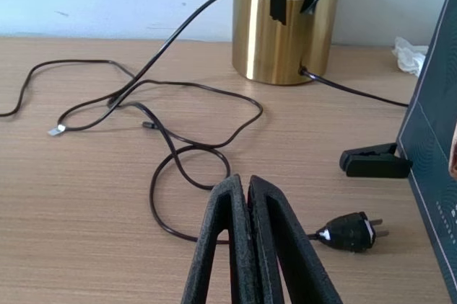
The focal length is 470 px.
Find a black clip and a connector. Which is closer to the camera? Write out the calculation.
Black clip: pixel (372, 161), depth ≈ 43.8 cm
Connector: pixel (350, 235), depth ≈ 37.0 cm
Compare the depths: 37.0 < 43.8
Closer to the camera: connector
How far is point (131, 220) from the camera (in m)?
0.408
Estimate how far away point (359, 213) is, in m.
0.383
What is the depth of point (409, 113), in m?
0.448
